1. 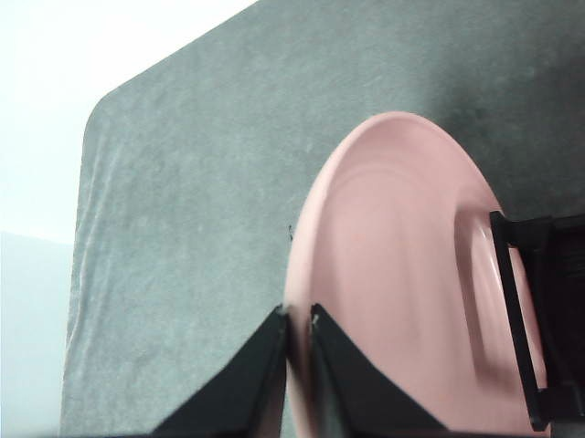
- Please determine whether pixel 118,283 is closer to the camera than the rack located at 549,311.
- No
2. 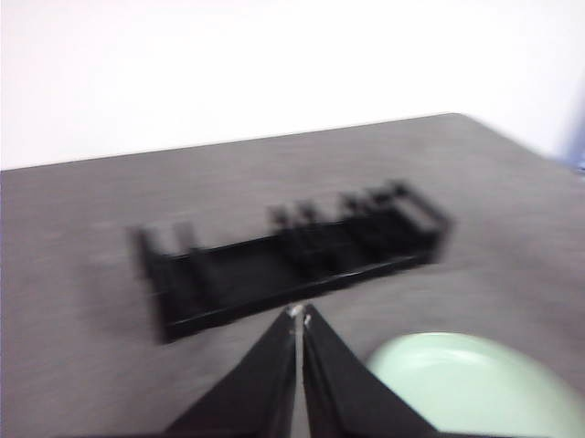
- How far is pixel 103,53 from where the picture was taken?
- 66.0 centimetres
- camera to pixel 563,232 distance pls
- 72.0 centimetres
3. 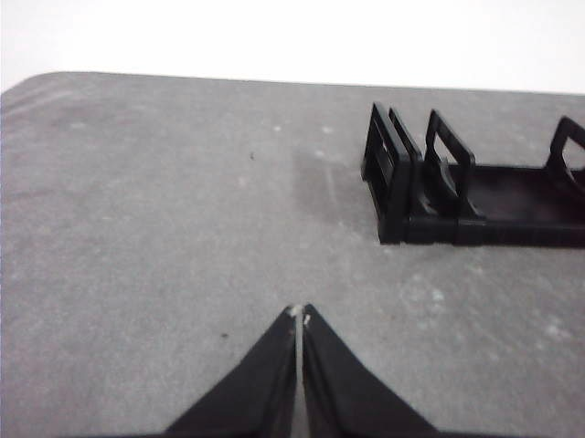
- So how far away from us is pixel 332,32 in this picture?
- 66.4 centimetres
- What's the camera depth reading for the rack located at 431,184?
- 39.8 centimetres
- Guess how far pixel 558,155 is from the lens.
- 41.3 centimetres
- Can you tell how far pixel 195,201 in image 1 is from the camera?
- 47.0 centimetres
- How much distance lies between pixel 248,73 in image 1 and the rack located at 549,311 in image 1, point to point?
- 37.5 centimetres
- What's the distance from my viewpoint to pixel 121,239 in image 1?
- 53.3 centimetres
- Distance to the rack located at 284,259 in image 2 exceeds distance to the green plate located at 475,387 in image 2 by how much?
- 12.0 centimetres
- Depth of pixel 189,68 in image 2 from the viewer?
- 73.3 centimetres
